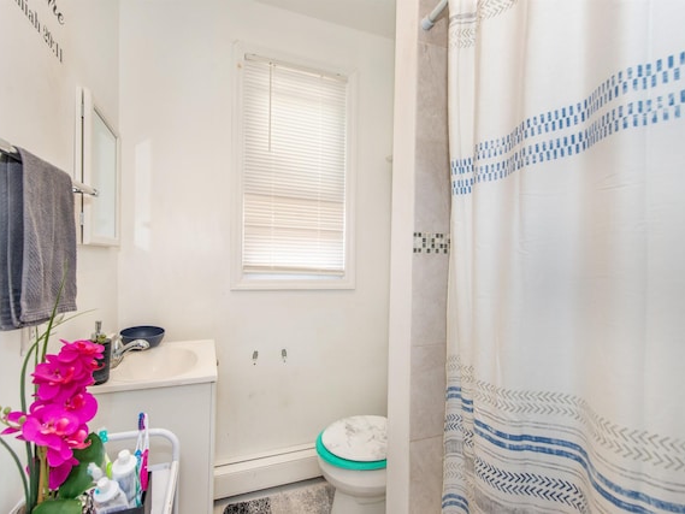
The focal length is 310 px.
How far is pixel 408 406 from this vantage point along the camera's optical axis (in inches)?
40.1

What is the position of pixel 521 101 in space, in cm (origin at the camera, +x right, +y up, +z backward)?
(40, 35, -71)

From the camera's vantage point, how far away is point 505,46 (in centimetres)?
76

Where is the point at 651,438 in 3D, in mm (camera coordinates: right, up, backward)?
(473, -280, -497)

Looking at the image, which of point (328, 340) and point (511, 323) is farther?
point (328, 340)

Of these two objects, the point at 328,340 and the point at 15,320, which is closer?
the point at 15,320

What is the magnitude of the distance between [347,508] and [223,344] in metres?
0.99

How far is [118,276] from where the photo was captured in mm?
1522

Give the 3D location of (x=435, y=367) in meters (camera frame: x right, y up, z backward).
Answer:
(0.31, -0.37, -1.04)

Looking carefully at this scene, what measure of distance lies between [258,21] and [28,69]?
1.40m

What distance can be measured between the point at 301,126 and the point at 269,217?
61 cm

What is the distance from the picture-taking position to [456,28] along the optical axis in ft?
2.87

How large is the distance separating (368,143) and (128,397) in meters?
1.87

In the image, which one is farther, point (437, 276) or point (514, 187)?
point (437, 276)

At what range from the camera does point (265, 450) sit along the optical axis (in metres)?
1.78

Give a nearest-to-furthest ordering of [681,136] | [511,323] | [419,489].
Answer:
[681,136] → [511,323] → [419,489]

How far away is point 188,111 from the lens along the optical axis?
164 cm

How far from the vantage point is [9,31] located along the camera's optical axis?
2.16 ft

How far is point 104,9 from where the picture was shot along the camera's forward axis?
130cm

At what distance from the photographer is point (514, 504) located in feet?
2.35

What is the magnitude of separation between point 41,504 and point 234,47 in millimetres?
2037

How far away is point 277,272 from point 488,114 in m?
1.38

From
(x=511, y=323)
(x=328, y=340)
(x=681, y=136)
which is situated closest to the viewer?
(x=681, y=136)
